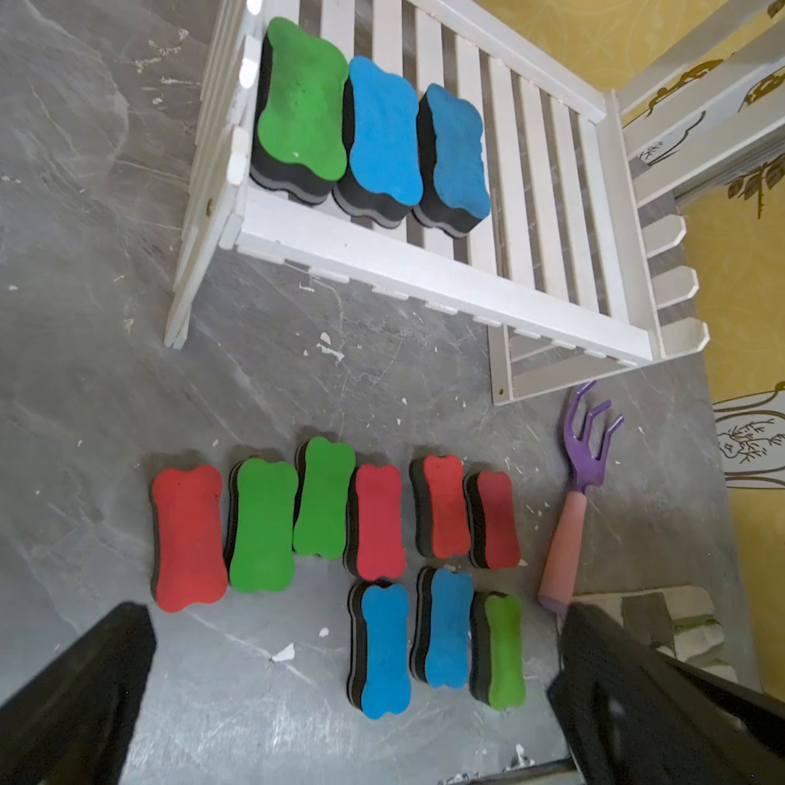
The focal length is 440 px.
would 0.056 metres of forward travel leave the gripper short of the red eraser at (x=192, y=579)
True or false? True
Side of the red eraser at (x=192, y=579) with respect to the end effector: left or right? Left
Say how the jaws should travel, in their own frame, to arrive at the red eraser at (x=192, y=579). 0.086 metres left, 0.112 metres down, 0.107 metres forward
